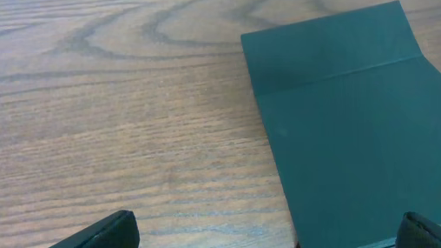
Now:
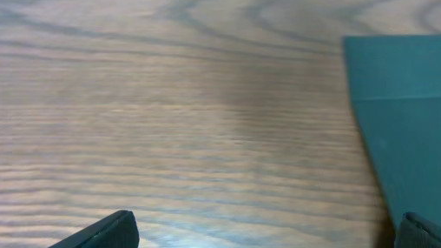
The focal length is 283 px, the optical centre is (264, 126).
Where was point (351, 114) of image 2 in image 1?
[257, 108]
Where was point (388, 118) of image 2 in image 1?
[290, 105]
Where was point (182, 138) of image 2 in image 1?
[95, 163]
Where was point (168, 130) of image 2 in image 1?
[81, 158]
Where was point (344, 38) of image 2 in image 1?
[242, 36]
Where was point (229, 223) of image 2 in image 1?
[150, 236]
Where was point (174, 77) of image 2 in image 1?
[81, 106]
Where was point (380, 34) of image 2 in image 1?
[277, 25]
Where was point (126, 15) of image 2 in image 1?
[28, 55]
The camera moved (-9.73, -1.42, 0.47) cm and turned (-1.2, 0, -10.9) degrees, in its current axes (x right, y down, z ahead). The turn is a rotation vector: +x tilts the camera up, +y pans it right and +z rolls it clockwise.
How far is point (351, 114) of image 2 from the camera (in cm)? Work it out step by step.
In image 1: (257, 108)
Lens distortion: small
Without the rotation = (257, 108) rotated by (1.2, 0, 10.9) degrees = (261, 101)
Shift in x = 261 - 351 = -90 px
Pixels from centre = 261 - 264 = -3 px
Depth = (focal length * move right - pixels from centre * move ahead) / shift = (283 * (-9.73) - (-3) * 0.47) / (-90) = (-2753.59 - (-1.41)) / (-90) = -2752.18 / (-90) = 30.6 cm
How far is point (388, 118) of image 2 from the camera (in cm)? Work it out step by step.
In image 1: (290, 105)
Lens distortion: small
Without the rotation = (290, 105) rotated by (1.2, 0, 10.9) degrees = (294, 104)
Shift in x = 294 - 388 = -94 px
Pixels from centre = 294 - 264 = 30 px
Depth = (focal length * move right - pixels from centre * move ahead) / shift = (283 * (-9.73) - 30 * 0.47) / (-94) = (-2753.59 - 14.1) / (-94) = -2767.69 / (-94) = 29.4 cm
